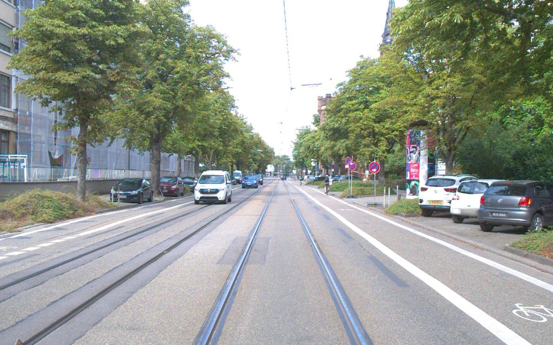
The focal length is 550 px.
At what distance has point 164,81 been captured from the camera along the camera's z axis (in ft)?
121

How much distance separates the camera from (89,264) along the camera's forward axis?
9.45 m

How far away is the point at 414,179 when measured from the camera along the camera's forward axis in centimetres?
2926

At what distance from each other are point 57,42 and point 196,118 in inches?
1021

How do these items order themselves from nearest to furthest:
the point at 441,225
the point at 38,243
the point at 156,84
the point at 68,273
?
the point at 68,273 → the point at 38,243 → the point at 441,225 → the point at 156,84

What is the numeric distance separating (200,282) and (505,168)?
2517cm

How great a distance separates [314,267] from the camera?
9242 mm

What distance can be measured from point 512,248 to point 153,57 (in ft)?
94.1

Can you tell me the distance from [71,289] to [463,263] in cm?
677

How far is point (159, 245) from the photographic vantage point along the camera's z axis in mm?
11908

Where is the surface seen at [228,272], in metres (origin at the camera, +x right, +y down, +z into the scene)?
(-0.76, 1.50, 8.70)

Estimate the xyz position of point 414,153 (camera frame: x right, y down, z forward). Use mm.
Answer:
(7337, -986, 29261)

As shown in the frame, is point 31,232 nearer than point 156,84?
Yes

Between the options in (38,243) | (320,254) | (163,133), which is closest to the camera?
(320,254)

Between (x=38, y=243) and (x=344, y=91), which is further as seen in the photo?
(x=344, y=91)

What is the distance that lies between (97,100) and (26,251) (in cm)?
1348

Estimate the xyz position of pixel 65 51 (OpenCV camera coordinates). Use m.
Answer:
(-8.31, -4.55, 21.88)

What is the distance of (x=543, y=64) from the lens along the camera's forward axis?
17330 millimetres

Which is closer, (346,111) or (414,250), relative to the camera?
(414,250)

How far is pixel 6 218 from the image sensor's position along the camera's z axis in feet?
58.0

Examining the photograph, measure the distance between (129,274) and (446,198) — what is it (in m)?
15.4

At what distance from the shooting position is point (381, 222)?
19.5 metres

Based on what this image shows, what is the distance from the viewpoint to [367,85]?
4210 cm
